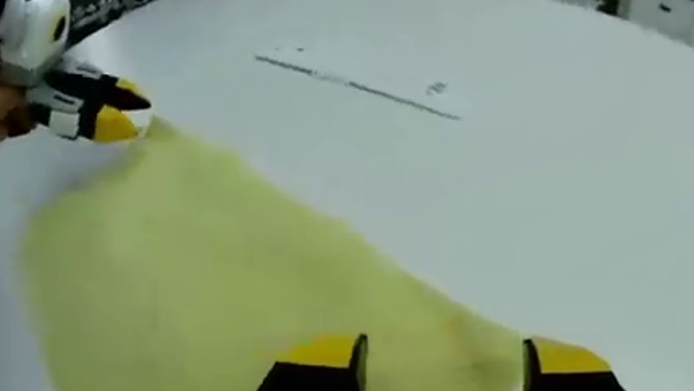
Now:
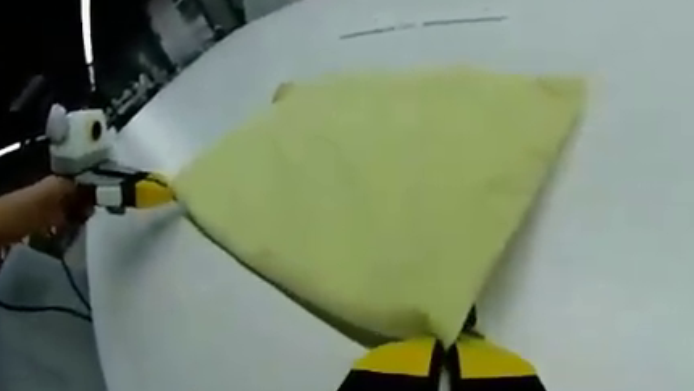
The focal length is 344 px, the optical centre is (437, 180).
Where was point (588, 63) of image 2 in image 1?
[544, 274]
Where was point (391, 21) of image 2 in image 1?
[318, 54]
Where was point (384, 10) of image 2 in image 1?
[323, 30]
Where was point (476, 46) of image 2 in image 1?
[394, 161]
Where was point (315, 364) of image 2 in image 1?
out of view
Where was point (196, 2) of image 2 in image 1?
out of view
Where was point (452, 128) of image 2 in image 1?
out of view
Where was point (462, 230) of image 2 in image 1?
out of view
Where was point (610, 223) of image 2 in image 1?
out of view
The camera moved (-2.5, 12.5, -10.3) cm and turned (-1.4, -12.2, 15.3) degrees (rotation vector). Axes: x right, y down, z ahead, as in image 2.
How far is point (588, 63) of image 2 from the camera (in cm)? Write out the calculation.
In image 1: (544, 274)
Lens distortion: too large to triangulate
Estimated depth ≈ 26.2 cm
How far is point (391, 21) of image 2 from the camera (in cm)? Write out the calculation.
In image 1: (318, 54)
Lens distortion: too large to triangulate
Estimated depth ≈ 50.9 cm
